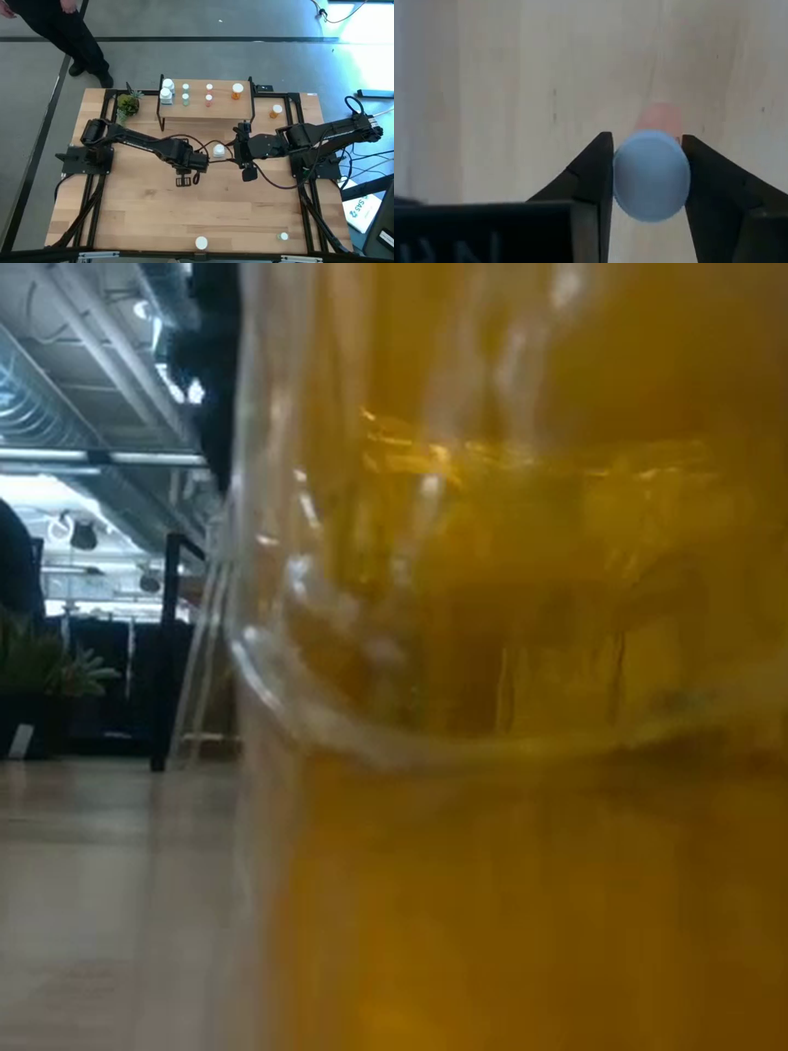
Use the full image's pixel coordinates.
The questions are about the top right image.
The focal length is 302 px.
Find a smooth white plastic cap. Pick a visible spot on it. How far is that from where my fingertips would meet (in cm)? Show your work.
Where the fingertips would meet: at (652, 150), depth ≈ 11.0 cm
Smooth white plastic cap: at (652, 175), depth ≈ 8.9 cm
Ahead = object depth - fingertip depth = 8.9 - 11.0 = -2.1 cm
Right of the fingertips ≈ -0.2 cm
Down from the fingertips ≈ 0.4 cm
Straight-line distance = √(ahead² + right² + down²) = √((-2.1)² + (-0.2)² + 0.4²) = 2.1 cm
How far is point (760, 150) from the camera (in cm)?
19.0
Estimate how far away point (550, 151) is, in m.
0.22
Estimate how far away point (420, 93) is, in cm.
23.0
